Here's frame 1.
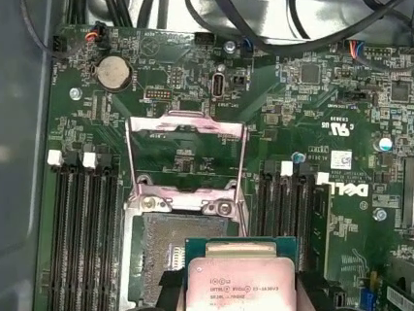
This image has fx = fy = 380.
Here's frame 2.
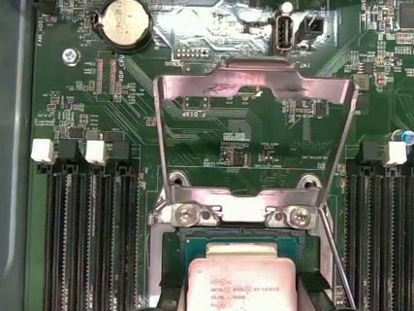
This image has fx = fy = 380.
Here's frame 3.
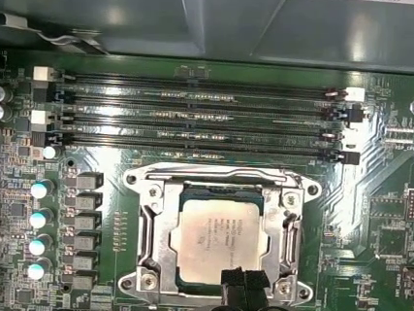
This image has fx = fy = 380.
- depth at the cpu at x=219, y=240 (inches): 8
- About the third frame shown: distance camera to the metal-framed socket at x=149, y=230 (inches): 8
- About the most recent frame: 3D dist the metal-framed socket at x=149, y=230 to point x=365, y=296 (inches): 5
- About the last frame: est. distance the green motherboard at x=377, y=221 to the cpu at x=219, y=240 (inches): 3
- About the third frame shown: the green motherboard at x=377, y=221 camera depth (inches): 8
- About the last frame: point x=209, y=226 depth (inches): 8
